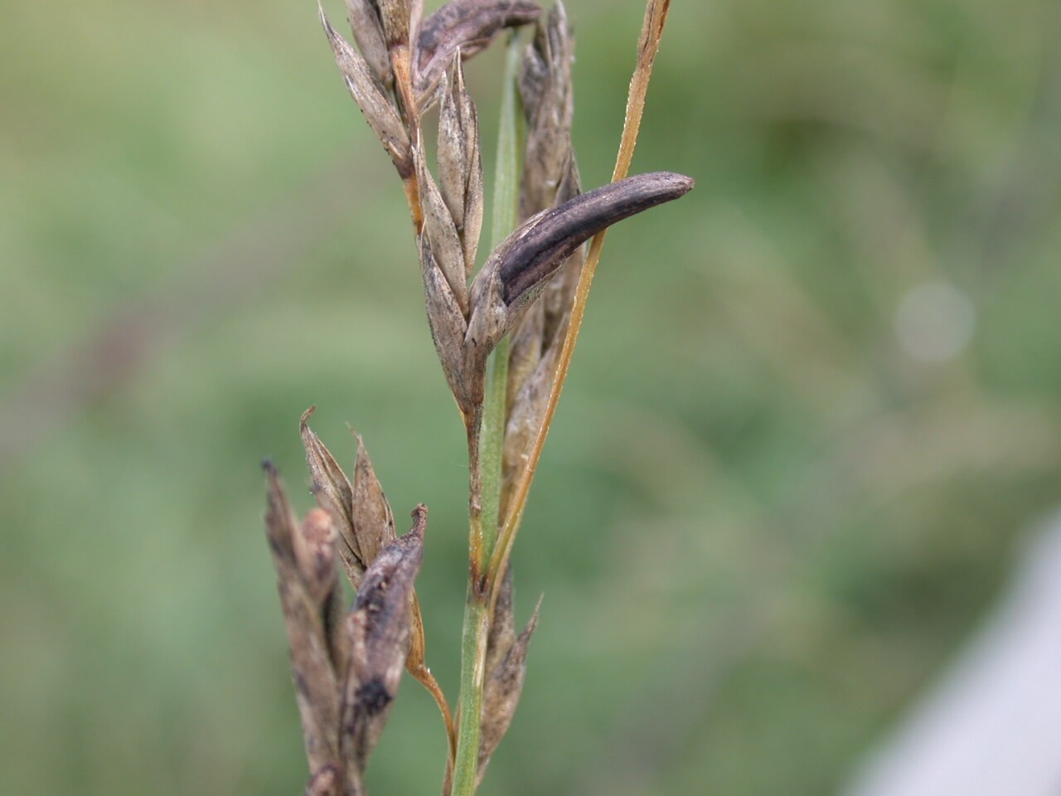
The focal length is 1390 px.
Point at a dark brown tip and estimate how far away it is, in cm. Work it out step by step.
Pixel: (580, 226)
Endpoints: (500, 275), (674, 173)
Size in the image = sqrt((674 - 500)^2 + (275 - 173)^2) = 202 px
Actual size: about 1.0 cm
Distance = focal length * actual size / size in the image = 1390 * 1.0 / 202 = 6.9 cm
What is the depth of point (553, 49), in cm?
7.9
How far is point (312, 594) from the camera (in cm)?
5.7
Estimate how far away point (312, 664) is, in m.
0.058
